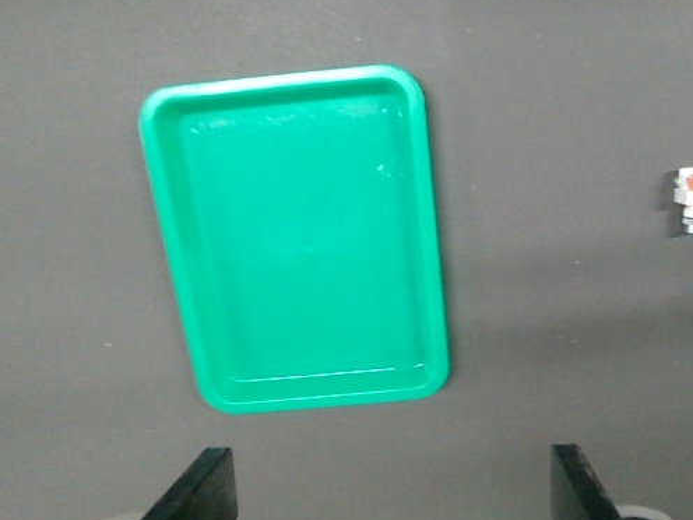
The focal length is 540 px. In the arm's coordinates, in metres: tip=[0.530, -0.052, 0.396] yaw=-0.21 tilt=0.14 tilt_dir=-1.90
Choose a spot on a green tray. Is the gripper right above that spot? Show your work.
Green tray: pixel (292, 190)
Spot straight below the gripper: (424, 253)
Error right in the picture ≈ -0.131 m
Error up in the picture ≈ 0.061 m
Picture right, in the arm's axes = (cos(yaw), sin(yaw)) = (cos(-0.21), sin(-0.21)) = (0.978, -0.208)
Picture up, in the arm's axes = (-sin(yaw), cos(yaw)) = (0.208, 0.978)
Move = error right × picture right + error up × picture up = -0.131 × (0.978, -0.208) + 0.061 × (0.208, 0.978) = (-0.115, 0.087) m
Target = tip + move = (0.530, -0.052) + (-0.115, 0.087) = (0.415, 0.035) m
Length of the move = √((-0.115)² + 0.087²) = 0.144 m
Lined up (within 0.02 m)? 0.144 ≥ 0.02, so no
